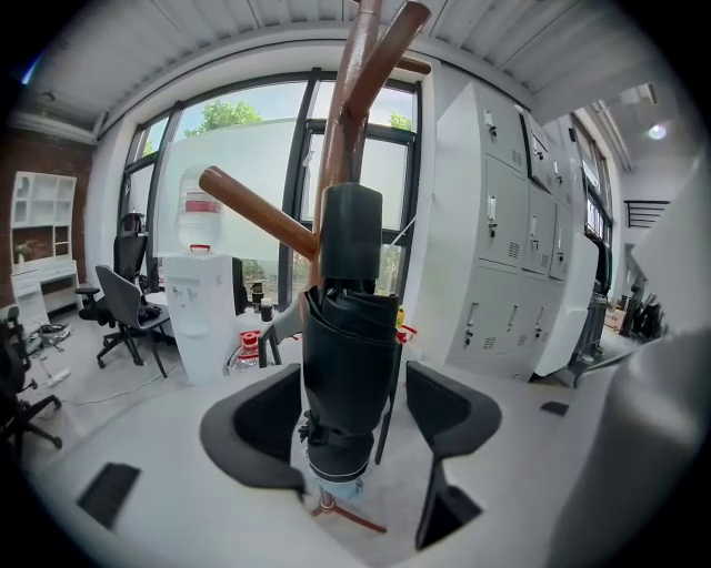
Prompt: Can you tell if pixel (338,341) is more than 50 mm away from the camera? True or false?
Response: True

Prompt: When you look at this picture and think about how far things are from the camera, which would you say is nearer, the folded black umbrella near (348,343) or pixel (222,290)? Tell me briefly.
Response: That would be the folded black umbrella near (348,343).

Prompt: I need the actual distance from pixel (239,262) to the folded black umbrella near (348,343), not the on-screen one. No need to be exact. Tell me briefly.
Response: Around 1435 mm, point to point.

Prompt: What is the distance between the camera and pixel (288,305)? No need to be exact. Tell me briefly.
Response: 1248 mm, roughly.

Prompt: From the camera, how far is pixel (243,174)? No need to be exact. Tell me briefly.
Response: The depth is 1052 mm.

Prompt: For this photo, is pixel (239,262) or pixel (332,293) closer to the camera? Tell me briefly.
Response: Pixel (332,293), by the look of it.

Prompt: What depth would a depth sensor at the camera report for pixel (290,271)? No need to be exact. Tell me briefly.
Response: Its depth is about 1222 mm.

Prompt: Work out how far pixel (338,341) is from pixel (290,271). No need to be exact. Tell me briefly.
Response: Best guess: 1245 mm.

